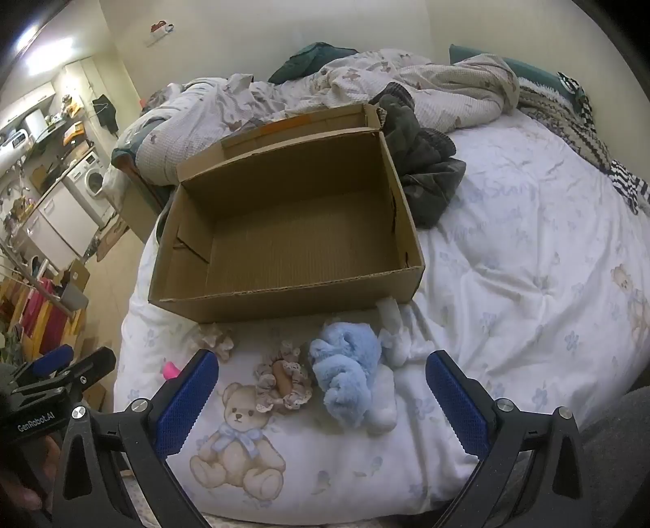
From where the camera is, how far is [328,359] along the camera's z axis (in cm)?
18.8

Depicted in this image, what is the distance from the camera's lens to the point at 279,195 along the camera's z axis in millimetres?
351

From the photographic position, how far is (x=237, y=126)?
1.807 ft

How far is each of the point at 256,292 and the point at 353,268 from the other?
5.42 inches

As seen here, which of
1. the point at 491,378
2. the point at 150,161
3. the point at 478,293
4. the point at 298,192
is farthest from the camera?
the point at 150,161

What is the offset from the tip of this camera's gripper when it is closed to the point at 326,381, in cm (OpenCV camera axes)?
(0.1, 4.1, 5.3)

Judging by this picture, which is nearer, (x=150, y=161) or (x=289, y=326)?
(x=289, y=326)

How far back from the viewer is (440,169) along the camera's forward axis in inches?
11.87

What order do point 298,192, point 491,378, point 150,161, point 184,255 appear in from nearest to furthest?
1. point 491,378
2. point 184,255
3. point 298,192
4. point 150,161

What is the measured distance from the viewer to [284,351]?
25.0 cm

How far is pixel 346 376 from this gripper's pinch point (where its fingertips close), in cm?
5.5

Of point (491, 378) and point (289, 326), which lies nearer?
point (491, 378)

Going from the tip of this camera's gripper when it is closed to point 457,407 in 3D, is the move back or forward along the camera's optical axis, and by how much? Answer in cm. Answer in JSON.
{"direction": "back", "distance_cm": 5.7}

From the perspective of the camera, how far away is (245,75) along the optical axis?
0.685 meters

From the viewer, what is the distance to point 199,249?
0.335m

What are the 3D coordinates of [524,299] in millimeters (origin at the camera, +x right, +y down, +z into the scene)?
(237, 21, 223)

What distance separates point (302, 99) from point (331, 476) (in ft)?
2.902

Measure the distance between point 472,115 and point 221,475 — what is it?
881 millimetres

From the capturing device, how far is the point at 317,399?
0.229 metres

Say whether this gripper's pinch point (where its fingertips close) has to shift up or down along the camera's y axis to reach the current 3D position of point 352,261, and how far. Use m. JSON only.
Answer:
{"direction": "up", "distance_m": 0.061}

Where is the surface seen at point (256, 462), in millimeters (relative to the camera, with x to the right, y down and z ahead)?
(-66, 181, 195)

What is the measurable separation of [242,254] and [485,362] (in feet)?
1.117

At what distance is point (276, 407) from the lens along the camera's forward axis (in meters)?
0.215

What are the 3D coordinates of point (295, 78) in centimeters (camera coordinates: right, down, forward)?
(-15.9, -118.9, 110.0)

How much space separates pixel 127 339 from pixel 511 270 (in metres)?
0.581

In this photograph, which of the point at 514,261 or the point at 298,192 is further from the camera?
the point at 298,192

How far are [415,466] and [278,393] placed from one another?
150 mm
